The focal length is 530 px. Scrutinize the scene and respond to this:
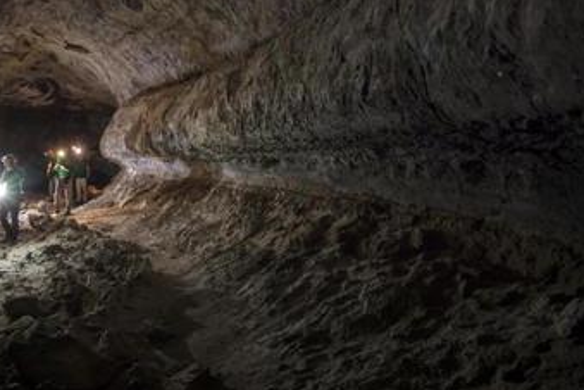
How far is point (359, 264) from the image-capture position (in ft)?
12.4

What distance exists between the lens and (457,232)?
11.3ft

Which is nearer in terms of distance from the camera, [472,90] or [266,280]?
[472,90]

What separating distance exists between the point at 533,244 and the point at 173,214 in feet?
16.6

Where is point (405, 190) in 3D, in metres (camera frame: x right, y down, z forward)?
(0.80, -0.04, 3.95)

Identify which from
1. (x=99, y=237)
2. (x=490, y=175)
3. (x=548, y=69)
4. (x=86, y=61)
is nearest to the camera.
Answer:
(x=548, y=69)

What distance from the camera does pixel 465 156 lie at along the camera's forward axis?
11.0 feet

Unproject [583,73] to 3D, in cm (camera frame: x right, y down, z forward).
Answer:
(109, -47, 210)

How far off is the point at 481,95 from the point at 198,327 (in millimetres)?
2528

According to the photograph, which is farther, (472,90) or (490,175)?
(490,175)

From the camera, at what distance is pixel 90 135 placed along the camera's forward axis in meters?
16.7

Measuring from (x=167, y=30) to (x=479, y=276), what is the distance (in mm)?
5376

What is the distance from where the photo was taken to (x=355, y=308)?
3.35 m

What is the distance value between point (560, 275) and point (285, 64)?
269 centimetres

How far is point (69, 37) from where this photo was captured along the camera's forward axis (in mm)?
8834

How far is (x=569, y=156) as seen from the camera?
8.80 ft

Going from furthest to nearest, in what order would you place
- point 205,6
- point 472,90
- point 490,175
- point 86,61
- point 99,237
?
1. point 86,61
2. point 99,237
3. point 205,6
4. point 490,175
5. point 472,90

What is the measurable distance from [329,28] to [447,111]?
4.46ft

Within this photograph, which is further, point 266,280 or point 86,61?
point 86,61

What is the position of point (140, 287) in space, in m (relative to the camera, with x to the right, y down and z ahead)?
(-1.38, 0.83, 4.84)

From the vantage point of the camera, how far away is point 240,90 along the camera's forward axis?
17.7ft

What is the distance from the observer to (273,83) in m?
4.72

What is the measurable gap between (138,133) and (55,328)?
5.63 m
